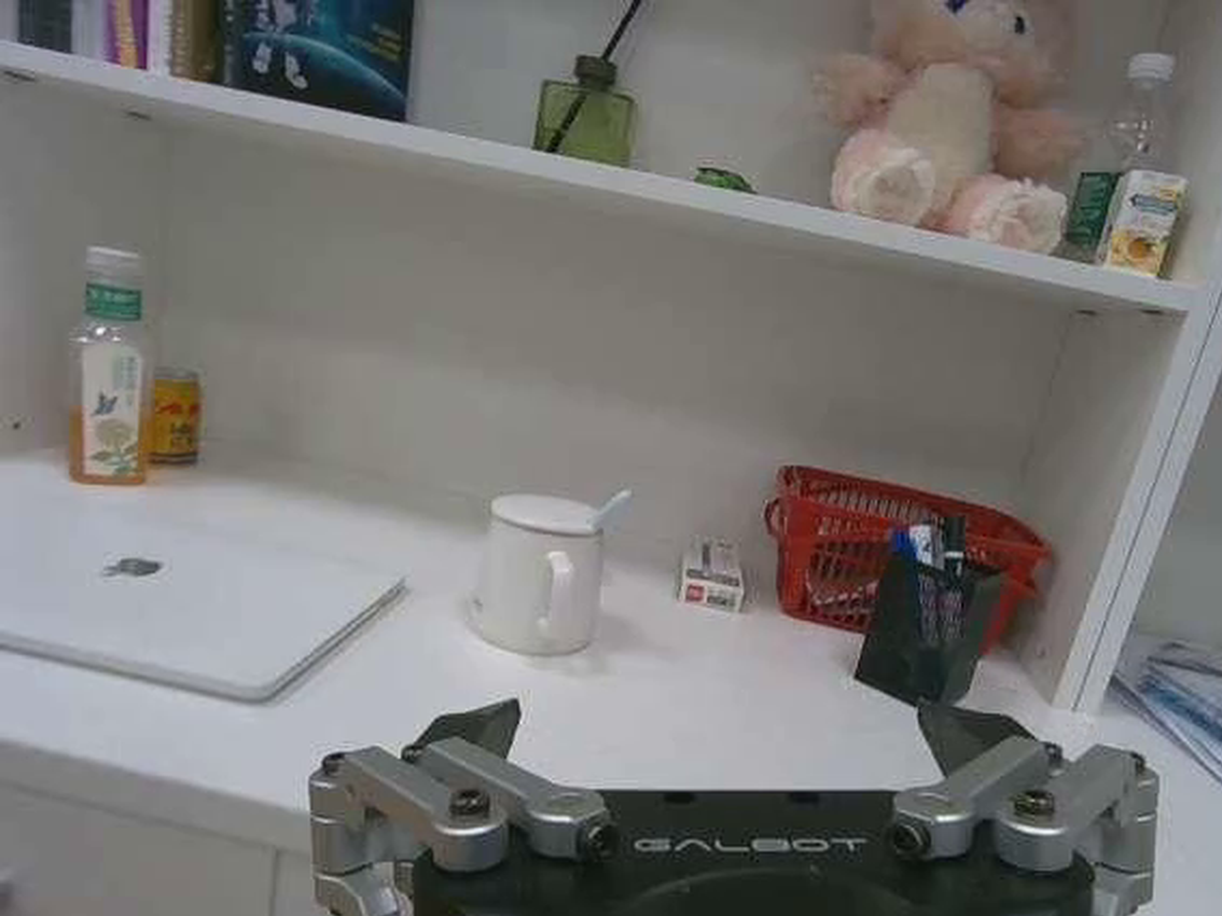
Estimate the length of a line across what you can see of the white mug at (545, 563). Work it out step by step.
Real size ≈ 11.0 cm
Edges: (526, 653), (559, 499)
Size in the image = √((559 − 526)² + (653 − 499)²) = 157 px
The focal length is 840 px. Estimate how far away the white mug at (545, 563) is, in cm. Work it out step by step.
Depth = focal length × real size ÷ size in the image = 840 × 11.0 ÷ 157 = 58.9 cm
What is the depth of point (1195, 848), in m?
0.509
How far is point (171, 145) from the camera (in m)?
0.854
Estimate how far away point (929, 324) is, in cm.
83.2
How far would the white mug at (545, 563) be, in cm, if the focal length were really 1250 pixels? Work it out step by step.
Depth = focal length × real size ÷ size in the image = 1250 × 11.0 ÷ 157 = 87.6 cm
